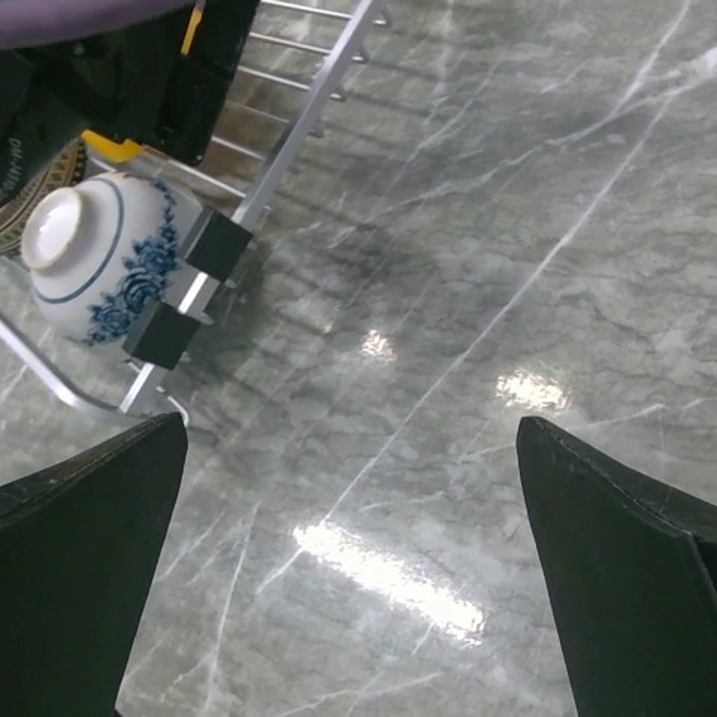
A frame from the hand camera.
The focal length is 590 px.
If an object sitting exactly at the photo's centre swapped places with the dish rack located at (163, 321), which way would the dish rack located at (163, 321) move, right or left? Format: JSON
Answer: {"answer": "right"}
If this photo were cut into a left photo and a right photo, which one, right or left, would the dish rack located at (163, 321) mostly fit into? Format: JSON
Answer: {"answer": "left"}
